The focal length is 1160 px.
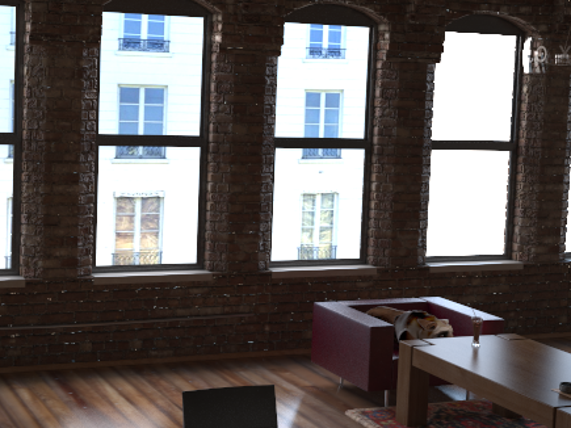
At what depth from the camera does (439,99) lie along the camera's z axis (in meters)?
9.98

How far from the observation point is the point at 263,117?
9.09 meters

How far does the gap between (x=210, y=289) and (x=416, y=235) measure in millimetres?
1883

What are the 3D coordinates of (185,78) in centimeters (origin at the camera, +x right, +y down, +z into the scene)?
(-78, -106, 899)

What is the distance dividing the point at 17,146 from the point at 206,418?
4.43 m

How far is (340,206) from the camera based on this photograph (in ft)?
31.7

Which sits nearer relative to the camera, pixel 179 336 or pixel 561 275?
pixel 179 336

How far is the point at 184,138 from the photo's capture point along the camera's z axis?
9009 mm

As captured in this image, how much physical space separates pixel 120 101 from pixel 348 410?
2.90m

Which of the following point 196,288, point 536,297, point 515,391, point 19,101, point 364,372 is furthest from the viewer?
point 536,297

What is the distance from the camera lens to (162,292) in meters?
8.92

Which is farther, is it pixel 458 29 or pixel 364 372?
pixel 458 29

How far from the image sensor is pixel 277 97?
9.34m

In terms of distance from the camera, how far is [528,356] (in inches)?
288

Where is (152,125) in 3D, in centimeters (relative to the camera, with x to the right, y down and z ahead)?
(-102, -68, 892)

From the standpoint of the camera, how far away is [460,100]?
10.1m

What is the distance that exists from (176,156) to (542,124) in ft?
11.0

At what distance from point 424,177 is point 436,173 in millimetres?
249

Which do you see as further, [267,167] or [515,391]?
[267,167]

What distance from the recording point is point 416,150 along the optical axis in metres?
9.72

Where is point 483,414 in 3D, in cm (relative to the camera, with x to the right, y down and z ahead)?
(133, 134, 790)

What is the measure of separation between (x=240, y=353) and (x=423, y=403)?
2.10 meters

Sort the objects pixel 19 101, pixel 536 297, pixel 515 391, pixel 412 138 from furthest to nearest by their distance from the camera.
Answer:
pixel 536 297 → pixel 412 138 → pixel 19 101 → pixel 515 391
